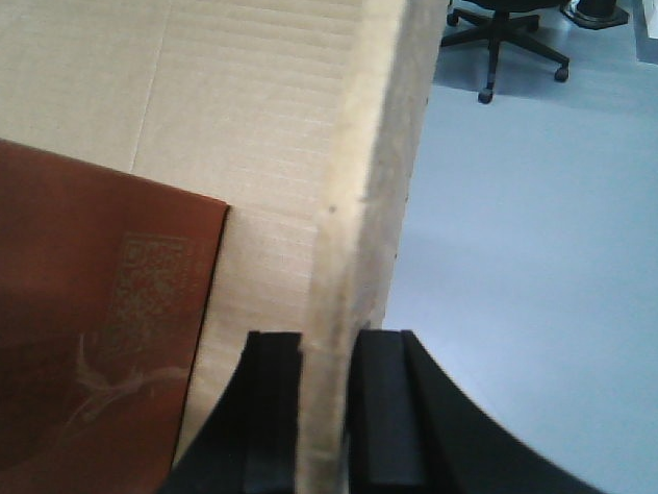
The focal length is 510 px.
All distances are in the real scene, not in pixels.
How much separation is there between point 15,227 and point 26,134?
17.3 cm

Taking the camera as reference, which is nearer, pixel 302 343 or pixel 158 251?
pixel 302 343

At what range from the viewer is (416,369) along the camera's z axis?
0.317 feet

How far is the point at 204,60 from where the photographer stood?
10.70 inches

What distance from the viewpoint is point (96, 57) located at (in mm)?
287

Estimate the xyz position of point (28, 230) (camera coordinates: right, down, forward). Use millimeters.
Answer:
(-87, -5, 151)

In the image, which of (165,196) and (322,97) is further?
(322,97)

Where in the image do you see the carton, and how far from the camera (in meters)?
(360, 183), 0.082 meters

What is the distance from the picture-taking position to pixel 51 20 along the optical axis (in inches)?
11.67

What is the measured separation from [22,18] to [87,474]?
0.26 meters

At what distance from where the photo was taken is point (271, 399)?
91 mm

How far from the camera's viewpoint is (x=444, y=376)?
0.10 metres

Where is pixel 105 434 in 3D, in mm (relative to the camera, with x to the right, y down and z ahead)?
(-90, 75, 211)

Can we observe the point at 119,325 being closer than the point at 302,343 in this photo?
No

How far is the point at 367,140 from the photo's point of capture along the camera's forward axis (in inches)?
3.27

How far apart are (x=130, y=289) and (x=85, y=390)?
0.130 feet

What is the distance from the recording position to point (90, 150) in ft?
0.91

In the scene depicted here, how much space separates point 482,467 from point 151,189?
0.17m

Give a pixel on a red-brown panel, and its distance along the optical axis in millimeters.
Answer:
(101, 329), 192 millimeters
